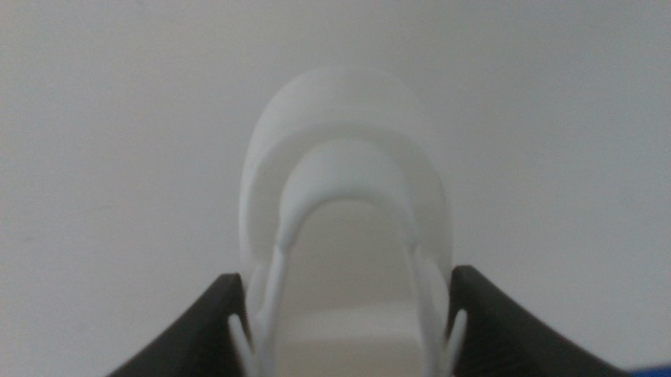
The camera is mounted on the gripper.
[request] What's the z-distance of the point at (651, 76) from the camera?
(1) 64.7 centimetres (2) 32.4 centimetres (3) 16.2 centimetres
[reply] (3) 16.2 centimetres
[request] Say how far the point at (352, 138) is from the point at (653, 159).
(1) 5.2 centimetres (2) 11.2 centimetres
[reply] (2) 11.2 centimetres
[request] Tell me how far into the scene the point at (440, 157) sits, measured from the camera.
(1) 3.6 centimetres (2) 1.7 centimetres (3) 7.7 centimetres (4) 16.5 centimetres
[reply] (4) 16.5 centimetres
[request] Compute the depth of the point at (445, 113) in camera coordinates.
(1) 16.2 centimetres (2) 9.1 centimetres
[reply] (1) 16.2 centimetres
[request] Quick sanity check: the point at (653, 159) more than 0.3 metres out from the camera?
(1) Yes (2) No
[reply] (2) No
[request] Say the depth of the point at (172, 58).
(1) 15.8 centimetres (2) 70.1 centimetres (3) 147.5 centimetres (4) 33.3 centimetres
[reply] (1) 15.8 centimetres
